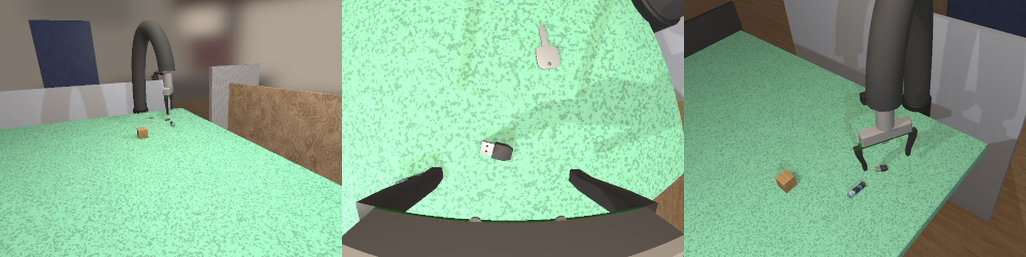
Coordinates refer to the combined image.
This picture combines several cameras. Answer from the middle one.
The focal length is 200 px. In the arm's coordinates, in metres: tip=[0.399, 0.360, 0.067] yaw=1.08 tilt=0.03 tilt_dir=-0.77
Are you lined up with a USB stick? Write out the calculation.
USB stick: at (496, 149)
Where the gripper would land: (505, 161)
Offset right in the image: about -0.009 m
Offset up in the image: about 0.015 m
Image right, in the arm's axes = (cos(yaw), sin(yaw)) = (cos(1.08), sin(1.08)) = (0.471, 0.882)
Image up, in the arm's axes = (-sin(yaw), cos(yaw)) = (-0.882, 0.471)
Move = offset right * image right + offset up * image up = -0.009 * (0.471, 0.882) + 0.015 * (-0.882, 0.471) = (-0.017, -0.001) m
New position = tip + move = (0.399, 0.360) + (-0.017, -0.001) = (0.382, 0.359) m
Distance to move = sqrt((-0.017)^2 + (-0.001)^2) = 0.017 m
Lined up (within 0.02 m)? 0.017 < 0.02, so yes
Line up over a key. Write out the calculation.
Key: at (546, 51)
Where the gripper would land: (505, 161)
Offset right in the image: about 0.037 m
Offset up in the image: about 0.108 m
Image right, in the arm's axes = (cos(yaw), sin(yaw)) = (cos(1.08), sin(1.08)) = (0.471, 0.882)
Image up, in the arm's axes = (-sin(yaw), cos(yaw)) = (-0.882, 0.471)
Move = offset right * image right + offset up * image up = 0.037 * (0.471, 0.882) + 0.108 * (-0.882, 0.471) = (-0.078, 0.084) m
New position = tip + move = (0.399, 0.360) + (-0.078, 0.084) = (0.321, 0.444) m
Distance to move = sqrt((-0.078)^2 + 0.084^2) = 0.115 m
Lined up already (within 0.02 m)? 0.115 >= 0.02, so no
